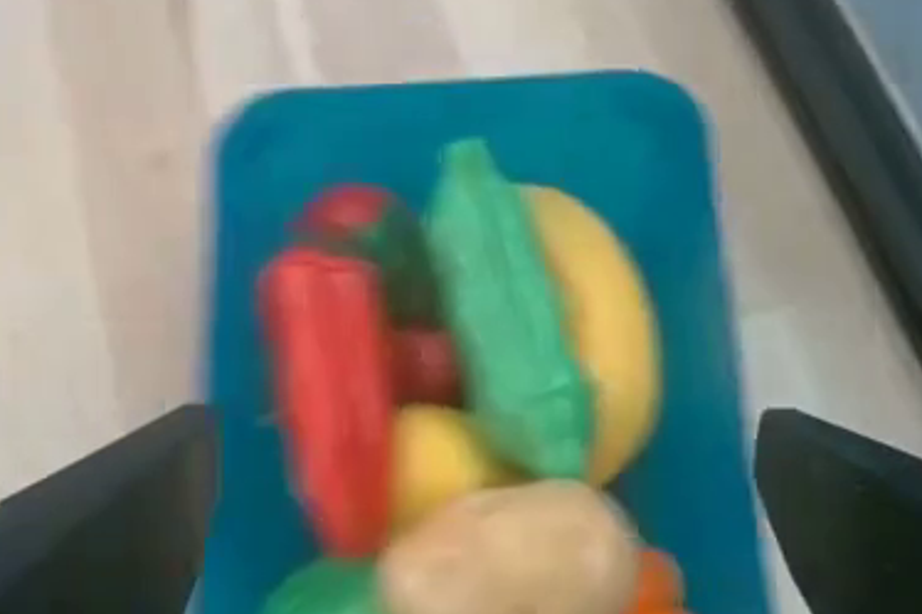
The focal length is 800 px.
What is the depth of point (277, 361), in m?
0.200
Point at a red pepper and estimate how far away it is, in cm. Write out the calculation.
Pixel: (321, 297)
Edges: (315, 249), (353, 555)
Size in pixels = √((353 - 315)² + (555 - 249)²) = 308 px
Real size ≈ 7.4 cm
Distance from the camera = focal length · real size / size in pixels = 800 · 7.4 / 308 = 19.2 cm
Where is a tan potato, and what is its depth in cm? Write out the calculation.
Pixel: (509, 578)
Edges: (386, 604), (637, 564)
Size in pixels = √((637 - 386)² + (604 - 564)²) = 254 px
Real size ≈ 5.5 cm
Distance from the camera = focal length · real size / size in pixels = 800 · 5.5 / 254 = 17.3 cm
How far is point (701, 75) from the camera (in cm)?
27.3
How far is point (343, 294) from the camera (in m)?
0.193
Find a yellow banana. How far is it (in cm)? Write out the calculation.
Pixel: (612, 326)
Edges: (578, 204), (634, 454)
Size in pixels = √((634 - 578)² + (454 - 204)²) = 256 px
Real size ≈ 7.1 cm
Distance from the camera = focal length · real size / size in pixels = 800 · 7.1 / 256 = 22.2 cm
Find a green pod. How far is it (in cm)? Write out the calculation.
Pixel: (531, 400)
Edges: (452, 332), (557, 296)
Size in pixels = √((557 - 452)² + (332 - 296)²) = 111 px
Real size ≈ 2.8 cm
Distance from the camera = focal length · real size / size in pixels = 800 · 2.8 / 111 = 20.2 cm
